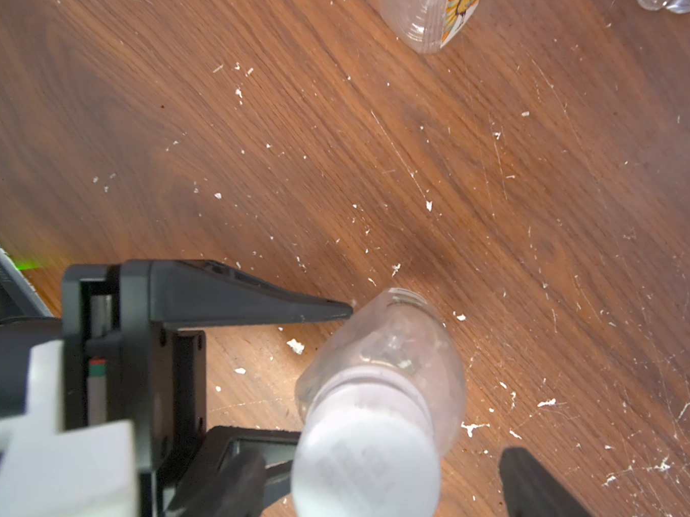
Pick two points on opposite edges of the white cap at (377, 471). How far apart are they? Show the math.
Real size: about 3.8 cm
Edges: (291, 471), (440, 471)
Size in pixels = 440 - 291 = 149 px
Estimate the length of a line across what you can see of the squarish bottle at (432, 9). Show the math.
Real size: about 6.4 cm
Edges: (379, 9), (474, 9)
Size in pixels = 474 - 379 = 95 px
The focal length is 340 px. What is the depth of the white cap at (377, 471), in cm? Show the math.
Depth = focal length * real size / size in pixels = 340 * 3.8 / 149 = 8.7 cm
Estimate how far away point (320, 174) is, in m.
0.258
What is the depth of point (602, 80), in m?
0.245
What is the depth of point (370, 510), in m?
0.085
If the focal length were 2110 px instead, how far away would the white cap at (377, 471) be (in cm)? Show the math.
Depth = focal length * real size / size in pixels = 2110 * 3.8 / 149 = 53.8 cm
